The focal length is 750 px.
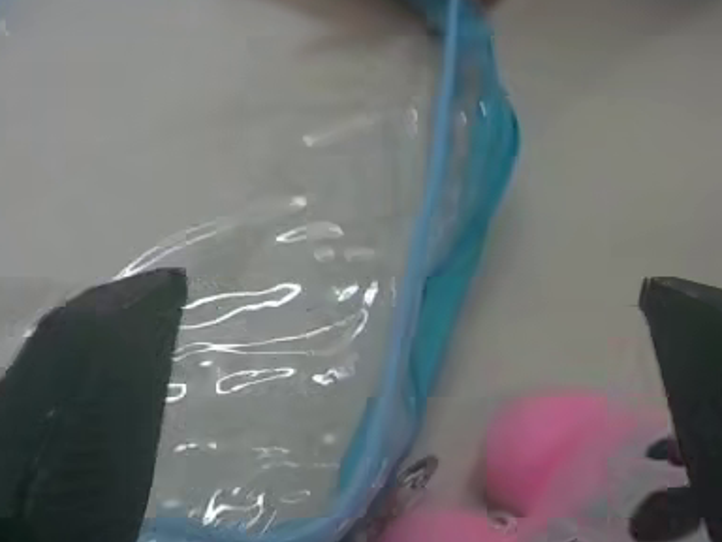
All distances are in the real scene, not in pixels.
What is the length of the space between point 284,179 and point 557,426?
104 mm

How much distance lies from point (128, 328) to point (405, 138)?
0.517 ft

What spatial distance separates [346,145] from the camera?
0.225 m

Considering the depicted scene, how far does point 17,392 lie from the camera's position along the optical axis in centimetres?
6.7

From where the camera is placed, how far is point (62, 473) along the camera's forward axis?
0.064 m

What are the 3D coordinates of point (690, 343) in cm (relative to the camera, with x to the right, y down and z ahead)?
(4.0, 0.9, 8.8)

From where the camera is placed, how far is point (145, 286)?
9.1cm

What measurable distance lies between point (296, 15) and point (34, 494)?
232mm

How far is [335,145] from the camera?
225 mm

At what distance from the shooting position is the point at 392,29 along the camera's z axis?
0.849 feet

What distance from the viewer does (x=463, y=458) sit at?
0.558 ft

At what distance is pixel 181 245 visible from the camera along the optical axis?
19.8 centimetres

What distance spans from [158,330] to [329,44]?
18.5 cm

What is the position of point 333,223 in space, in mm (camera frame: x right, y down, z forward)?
(-7, -13, 204)

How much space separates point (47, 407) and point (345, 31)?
0.217m

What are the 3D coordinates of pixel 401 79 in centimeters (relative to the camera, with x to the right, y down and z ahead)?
(1.3, -6.3, 24.3)

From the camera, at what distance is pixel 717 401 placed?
0.265ft
